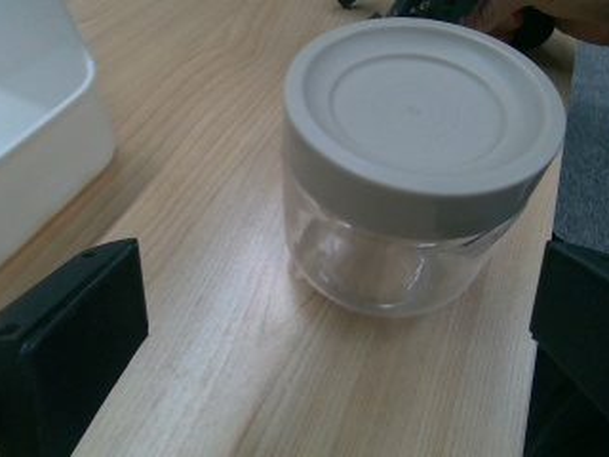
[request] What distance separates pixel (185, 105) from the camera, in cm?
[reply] Close to 24.8cm.
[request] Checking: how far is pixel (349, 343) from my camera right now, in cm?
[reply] Depth: 16.4cm.
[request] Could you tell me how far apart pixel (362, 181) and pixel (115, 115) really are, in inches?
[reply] About 7.8in apart.
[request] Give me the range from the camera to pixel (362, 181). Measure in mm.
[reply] It's about 100mm away.
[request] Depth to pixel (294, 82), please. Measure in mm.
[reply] That's 118mm.
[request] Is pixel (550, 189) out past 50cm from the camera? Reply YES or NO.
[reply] NO.
